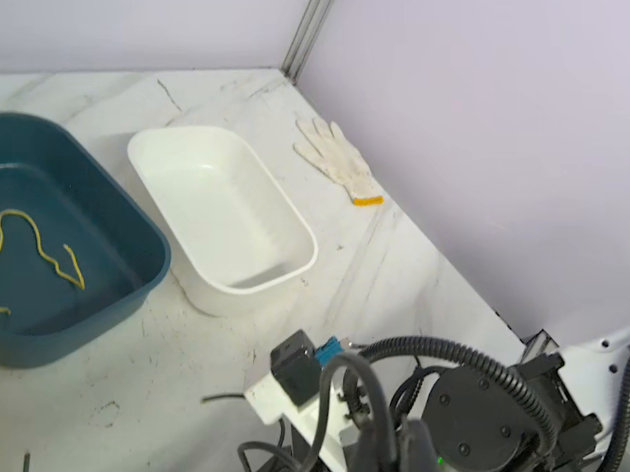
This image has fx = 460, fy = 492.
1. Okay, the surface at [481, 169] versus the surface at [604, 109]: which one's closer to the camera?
surface at [604, 109]
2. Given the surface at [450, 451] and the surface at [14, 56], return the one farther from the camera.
surface at [14, 56]
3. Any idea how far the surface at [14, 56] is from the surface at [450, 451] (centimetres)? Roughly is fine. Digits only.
72
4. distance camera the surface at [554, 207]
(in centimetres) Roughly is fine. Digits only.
73
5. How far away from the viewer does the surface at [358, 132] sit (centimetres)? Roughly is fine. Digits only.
97
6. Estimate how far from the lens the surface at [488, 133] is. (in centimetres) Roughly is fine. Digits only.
77
